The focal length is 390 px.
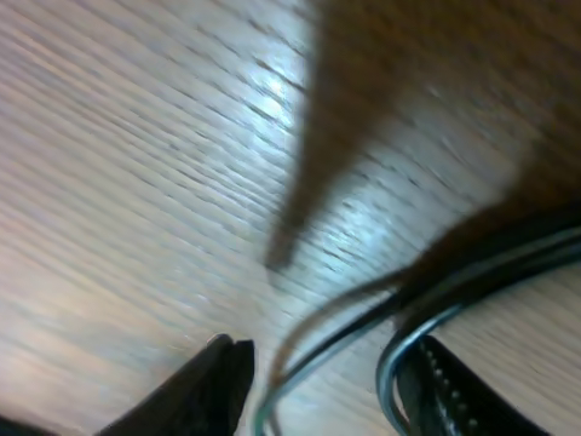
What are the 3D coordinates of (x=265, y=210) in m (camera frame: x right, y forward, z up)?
(-0.005, 0.090, 0.002)

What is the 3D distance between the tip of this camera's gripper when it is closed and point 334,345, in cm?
2.2

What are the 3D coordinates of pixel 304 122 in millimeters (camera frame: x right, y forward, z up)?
(3, 74, 18)

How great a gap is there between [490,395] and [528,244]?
29 millimetres

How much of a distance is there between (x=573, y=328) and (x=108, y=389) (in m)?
0.19

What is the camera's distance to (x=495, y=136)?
0.06 metres

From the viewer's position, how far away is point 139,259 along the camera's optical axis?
0.381ft

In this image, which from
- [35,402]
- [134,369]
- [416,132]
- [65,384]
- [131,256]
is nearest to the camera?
[416,132]

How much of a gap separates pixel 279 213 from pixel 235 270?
2.6 centimetres

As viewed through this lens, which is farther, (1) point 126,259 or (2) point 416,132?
(1) point 126,259

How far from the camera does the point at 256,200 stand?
0.292ft

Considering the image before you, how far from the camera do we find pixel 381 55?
0.06 meters

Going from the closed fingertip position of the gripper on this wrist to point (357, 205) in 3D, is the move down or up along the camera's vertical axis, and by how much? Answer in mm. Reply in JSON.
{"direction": "up", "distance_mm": 37}

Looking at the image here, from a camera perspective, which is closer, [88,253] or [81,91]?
[81,91]

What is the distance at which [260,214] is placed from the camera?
0.09 metres

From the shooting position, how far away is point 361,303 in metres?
0.10

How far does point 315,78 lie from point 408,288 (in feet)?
0.18

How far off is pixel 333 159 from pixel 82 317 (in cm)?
12.1

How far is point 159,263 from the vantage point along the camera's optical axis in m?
0.11

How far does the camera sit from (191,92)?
77 millimetres

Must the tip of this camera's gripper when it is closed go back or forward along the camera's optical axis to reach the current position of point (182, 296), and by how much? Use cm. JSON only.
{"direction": "forward", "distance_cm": 2.7}

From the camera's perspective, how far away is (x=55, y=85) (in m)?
0.09

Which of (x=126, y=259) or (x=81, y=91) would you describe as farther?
(x=126, y=259)

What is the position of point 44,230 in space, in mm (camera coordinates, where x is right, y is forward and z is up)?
(-71, 120, -4)

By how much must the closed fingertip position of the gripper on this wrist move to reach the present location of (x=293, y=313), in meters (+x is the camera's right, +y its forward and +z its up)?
(-0.007, 0.016, 0.007)

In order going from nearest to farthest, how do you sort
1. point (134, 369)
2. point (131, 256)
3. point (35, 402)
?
point (131, 256) < point (134, 369) < point (35, 402)
